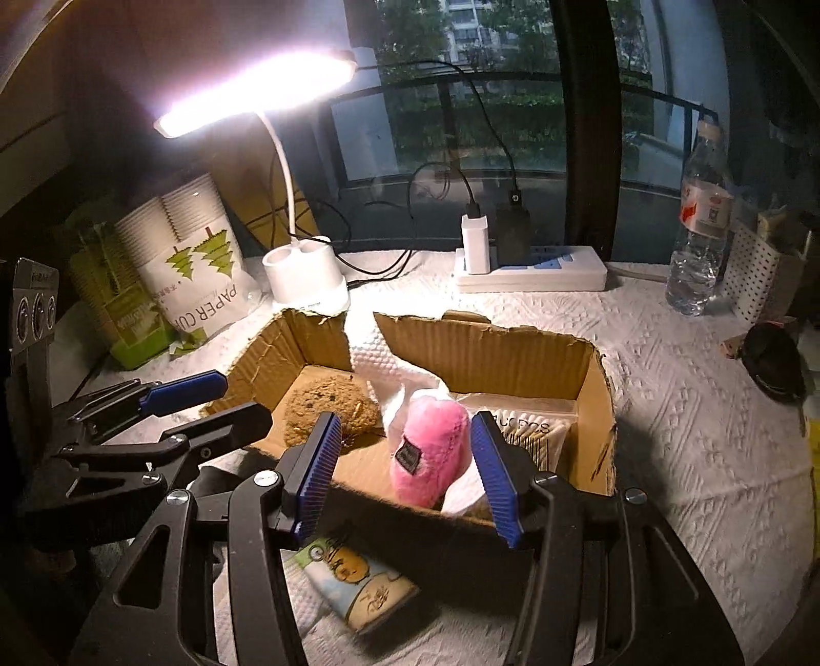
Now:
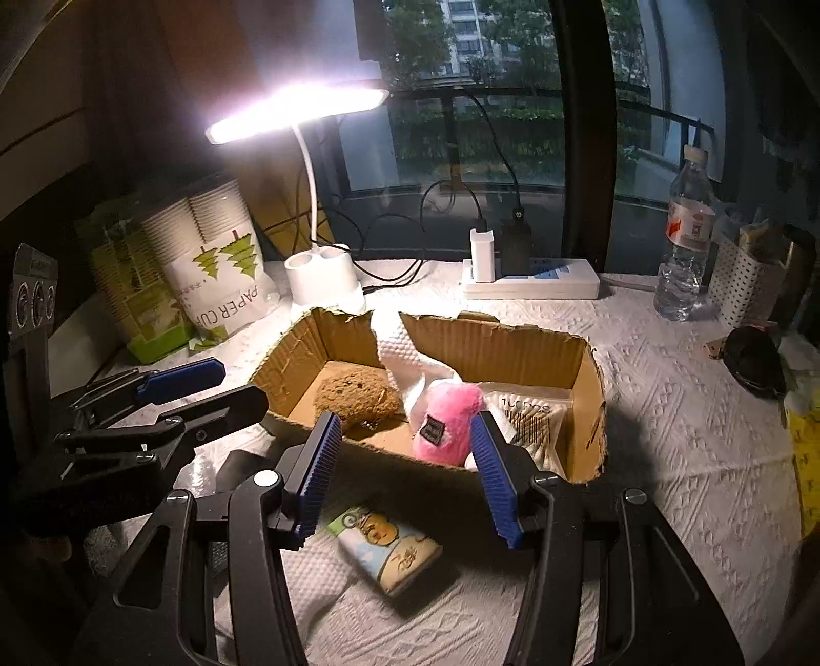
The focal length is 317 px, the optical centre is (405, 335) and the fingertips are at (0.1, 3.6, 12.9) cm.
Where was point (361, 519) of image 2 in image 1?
[328, 552]
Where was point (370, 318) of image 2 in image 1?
[344, 320]
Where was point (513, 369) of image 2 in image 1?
[508, 377]
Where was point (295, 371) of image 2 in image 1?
[267, 379]
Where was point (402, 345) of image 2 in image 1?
[378, 352]
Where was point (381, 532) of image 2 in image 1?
[349, 568]
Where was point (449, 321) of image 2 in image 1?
[432, 323]
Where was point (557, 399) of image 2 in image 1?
[559, 413]
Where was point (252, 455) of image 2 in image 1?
[222, 471]
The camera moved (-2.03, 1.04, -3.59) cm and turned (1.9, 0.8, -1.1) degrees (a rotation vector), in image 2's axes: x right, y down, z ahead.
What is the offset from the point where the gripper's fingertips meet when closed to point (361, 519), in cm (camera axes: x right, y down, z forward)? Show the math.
Same point in image 1: (328, 552)
Lens distortion: too large to triangulate
Estimated depth ≈ 18.0 cm
Right of the camera ≈ -2.9 cm
Down from the camera ≈ 12.1 cm
Offset = (right, down, depth) − fingertips = (-2.9, 12.1, 18.0) − (0.1, 3.6, 12.9) = (-3.0, 8.5, 5.1) cm
Between the fingers? no
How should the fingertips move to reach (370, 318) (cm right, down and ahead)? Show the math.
Same point in image 1: (344, 320)
Lens distortion: small
Corrected for the turn = (344, 320) rotated by (-1.9, -0.8, 1.1) degrees = (340, 329)
Parallax in x = 340 − 370 = -30 px
Pixels from centre = 340 − 405 = -65 px
Depth = (focal length × move right − pixels from centre × move ahead) / parallax = (317 × (-2.03) − (-65) × (-3.59)) / (-30) = (-643.51 − 233.35) / (-30) = -876.86 / (-30) = 29.2 cm
Right of the camera = (x − centre x) × depth / focal length = (370 − 405) × 29.2 / 317 = -3.2 cm
Down from the camera = (y − centre y) × depth / focal length = (318 − 335) × 29.2 / 317 = -1.6 cm
Offset = (right, down, depth) − fingertips = (-3.2, -1.6, 29.2) − (0.1, 3.6, 12.9) = (-3.3, -5.2, 16.3) cm
Between the fingers? no
